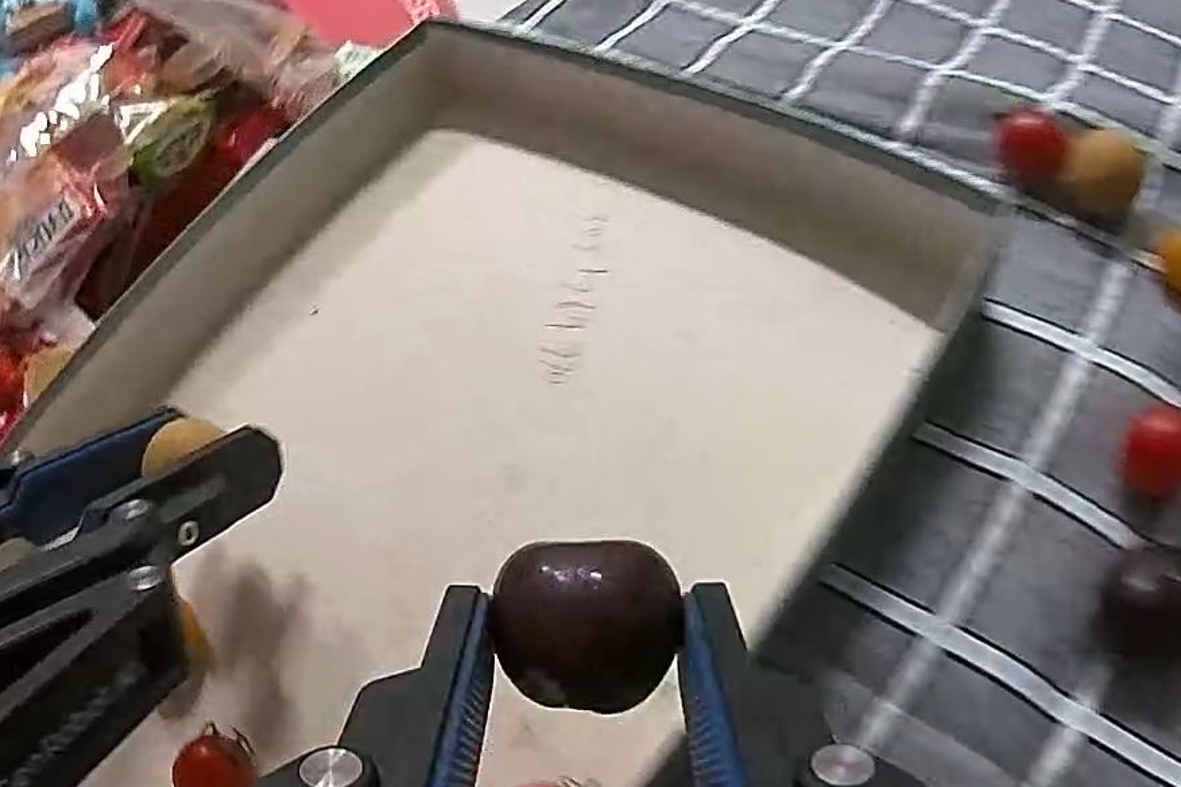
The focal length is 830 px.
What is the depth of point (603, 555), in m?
0.12
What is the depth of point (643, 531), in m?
0.19
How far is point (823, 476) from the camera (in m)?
0.19
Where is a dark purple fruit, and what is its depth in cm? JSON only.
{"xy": [583, 617], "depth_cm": 11.2}
